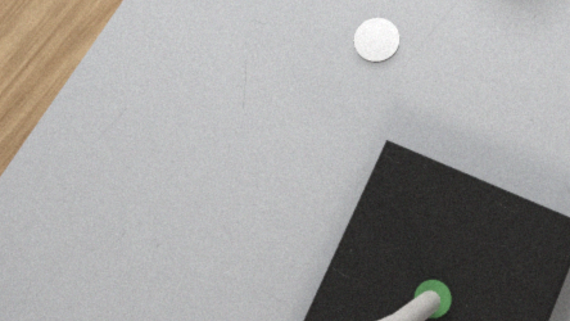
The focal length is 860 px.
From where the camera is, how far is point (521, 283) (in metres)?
0.37

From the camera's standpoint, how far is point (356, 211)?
1.273ft

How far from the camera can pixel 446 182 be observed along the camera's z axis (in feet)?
1.25

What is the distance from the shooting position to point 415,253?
14.88 inches

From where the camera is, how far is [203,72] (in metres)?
0.45

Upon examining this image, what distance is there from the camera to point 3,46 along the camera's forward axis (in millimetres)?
475
